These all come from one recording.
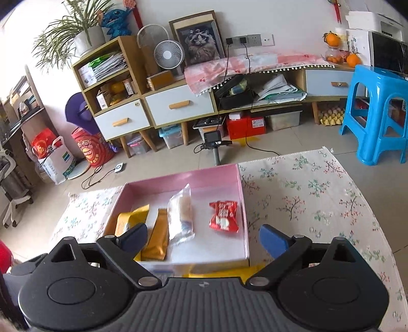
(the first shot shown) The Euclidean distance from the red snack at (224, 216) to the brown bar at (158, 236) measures 12.4 cm.
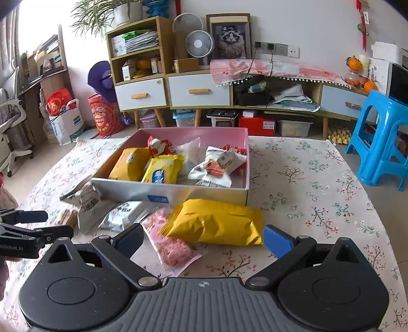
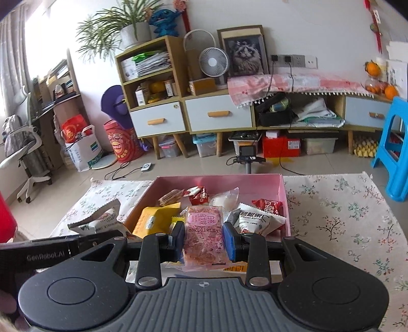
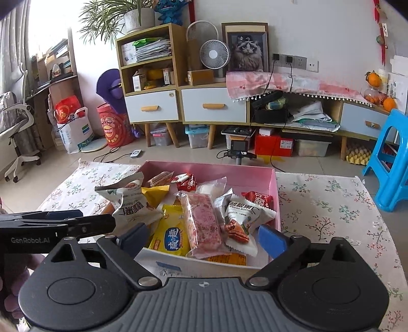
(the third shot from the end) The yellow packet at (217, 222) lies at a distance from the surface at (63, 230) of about 18.4 cm.
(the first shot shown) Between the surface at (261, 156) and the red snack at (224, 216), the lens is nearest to the red snack at (224, 216).
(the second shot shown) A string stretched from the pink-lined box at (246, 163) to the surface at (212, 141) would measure 13.5 cm.
